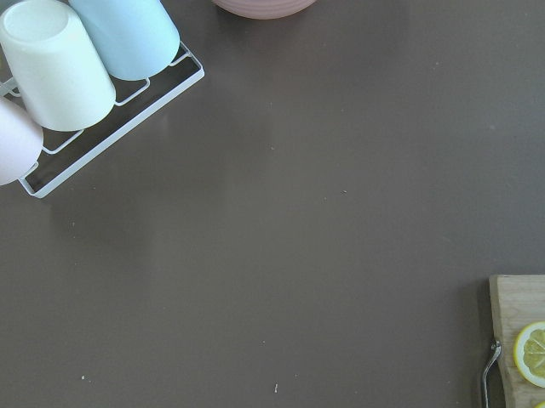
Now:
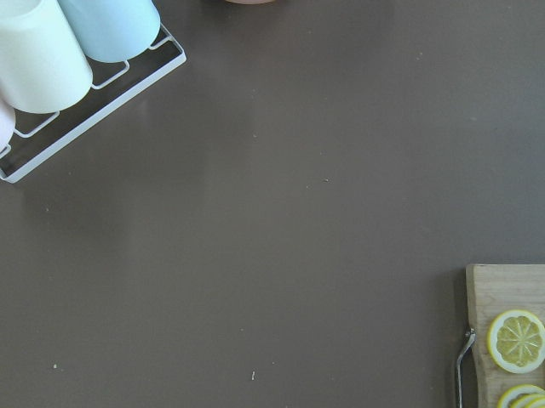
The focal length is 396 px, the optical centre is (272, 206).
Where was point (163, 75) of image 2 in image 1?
[183, 90]
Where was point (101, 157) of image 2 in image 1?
[124, 172]
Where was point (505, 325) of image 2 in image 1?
[531, 338]
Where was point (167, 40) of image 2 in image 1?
[186, 56]
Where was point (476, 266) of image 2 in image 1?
[500, 277]
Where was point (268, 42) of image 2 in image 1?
[285, 55]
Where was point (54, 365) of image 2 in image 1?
[83, 377]
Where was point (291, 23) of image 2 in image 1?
[308, 36]
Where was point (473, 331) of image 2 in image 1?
[498, 344]
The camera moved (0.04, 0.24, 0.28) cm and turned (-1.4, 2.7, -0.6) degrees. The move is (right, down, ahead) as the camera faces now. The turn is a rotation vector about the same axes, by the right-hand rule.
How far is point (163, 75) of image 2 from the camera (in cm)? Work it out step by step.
Same point in image 1: (183, 90)
Lens distortion: small
With the camera's turn undone = (183, 90) rotated by (1.4, -2.7, 0.6) degrees = (164, 77)
Parallax in y = 77 - 75 = 2 px, too small to triangulate
Estimated depth: about 43.2 cm
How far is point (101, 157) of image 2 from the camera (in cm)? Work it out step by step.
Same point in image 1: (124, 172)
Lens distortion: small
With the camera's turn undone = (124, 172) rotated by (1.4, -2.7, 0.6) degrees = (102, 160)
Parallax in y = 160 - 157 = 3 px, too small to triangulate
Estimated depth: about 41.3 cm
